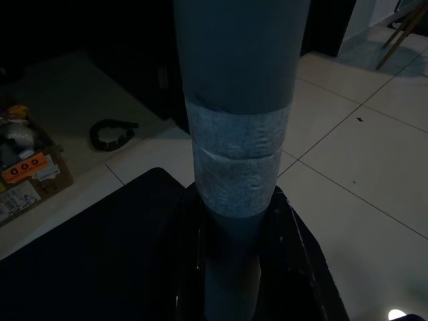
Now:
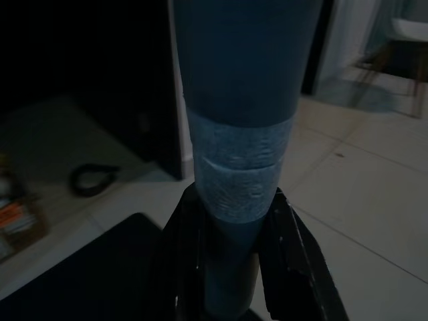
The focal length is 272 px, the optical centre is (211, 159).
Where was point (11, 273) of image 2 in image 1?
[41, 218]
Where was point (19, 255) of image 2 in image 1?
[47, 202]
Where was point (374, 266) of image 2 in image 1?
[385, 227]
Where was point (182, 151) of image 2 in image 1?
hidden
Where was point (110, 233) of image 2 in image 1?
[130, 186]
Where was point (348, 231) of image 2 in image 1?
[361, 194]
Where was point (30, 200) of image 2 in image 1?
[54, 152]
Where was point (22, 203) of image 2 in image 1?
[47, 154]
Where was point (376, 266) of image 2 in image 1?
[387, 227]
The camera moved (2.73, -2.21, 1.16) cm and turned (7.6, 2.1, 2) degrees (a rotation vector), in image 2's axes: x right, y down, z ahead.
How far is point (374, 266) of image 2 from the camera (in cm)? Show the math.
Same point in image 1: (385, 227)
Lens distortion: small
Corrected for the turn = (385, 227) rotated by (-7.6, -2.1, -2) degrees = (381, 259)
Parallax in x = 381 − 374 = 7 px, too small to triangulate
Depth by eye ≈ 84.2 cm
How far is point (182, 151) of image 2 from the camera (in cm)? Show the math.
Same point in image 1: hidden, so can't triangulate
Depth by eye ≈ 107.6 cm
